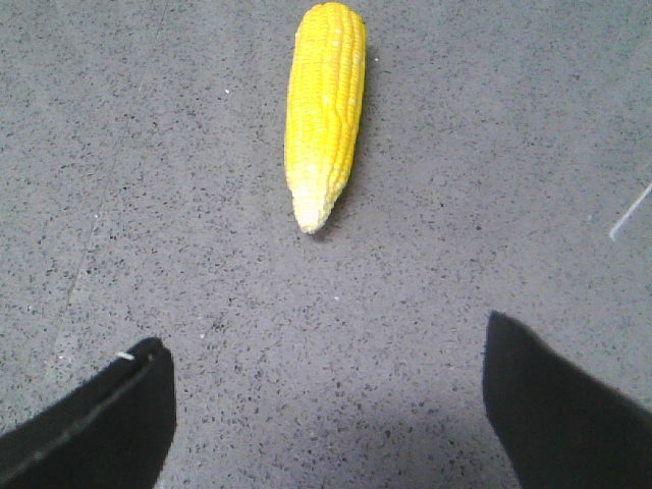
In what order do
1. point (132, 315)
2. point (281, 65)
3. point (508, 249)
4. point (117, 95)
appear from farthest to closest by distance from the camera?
point (281, 65) > point (117, 95) > point (508, 249) > point (132, 315)

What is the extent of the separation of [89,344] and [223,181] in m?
0.126

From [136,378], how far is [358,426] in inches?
7.03

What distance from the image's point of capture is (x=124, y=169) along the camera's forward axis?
0.331 m

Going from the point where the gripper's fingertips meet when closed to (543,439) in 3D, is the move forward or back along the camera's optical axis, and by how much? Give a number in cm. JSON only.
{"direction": "back", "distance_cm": 2.5}

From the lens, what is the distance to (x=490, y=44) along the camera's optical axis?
418 mm

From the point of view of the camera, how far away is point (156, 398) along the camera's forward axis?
0.104 metres

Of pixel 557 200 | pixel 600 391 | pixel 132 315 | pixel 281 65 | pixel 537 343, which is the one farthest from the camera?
pixel 281 65

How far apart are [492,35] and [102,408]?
432 mm

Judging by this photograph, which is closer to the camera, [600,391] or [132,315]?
[600,391]

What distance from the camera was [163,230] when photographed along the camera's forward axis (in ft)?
1.008

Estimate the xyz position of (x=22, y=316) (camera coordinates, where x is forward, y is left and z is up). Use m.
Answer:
(0.274, 0.162, -0.045)

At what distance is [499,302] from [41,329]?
9.99 inches

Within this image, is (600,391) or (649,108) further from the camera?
(649,108)

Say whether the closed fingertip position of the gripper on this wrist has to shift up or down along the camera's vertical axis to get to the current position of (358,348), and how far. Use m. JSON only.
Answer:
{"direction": "down", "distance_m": 0.031}

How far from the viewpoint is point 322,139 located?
11.77 inches

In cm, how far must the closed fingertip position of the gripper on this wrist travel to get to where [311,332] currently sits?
16.2

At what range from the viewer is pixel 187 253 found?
30.0cm

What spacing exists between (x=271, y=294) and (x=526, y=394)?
0.203 meters

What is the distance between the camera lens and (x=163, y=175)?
1.082 ft

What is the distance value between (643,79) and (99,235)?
0.419m

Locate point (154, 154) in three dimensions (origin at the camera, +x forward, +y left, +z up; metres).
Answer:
(0.340, 0.114, 0.053)

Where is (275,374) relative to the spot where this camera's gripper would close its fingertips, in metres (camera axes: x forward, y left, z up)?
(0.147, 0.028, -0.042)

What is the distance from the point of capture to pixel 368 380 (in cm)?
26.3

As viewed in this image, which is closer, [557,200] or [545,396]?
[545,396]

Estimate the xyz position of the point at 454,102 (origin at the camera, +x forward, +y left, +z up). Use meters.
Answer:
(0.379, -0.099, 0.098)

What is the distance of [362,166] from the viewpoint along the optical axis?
341mm
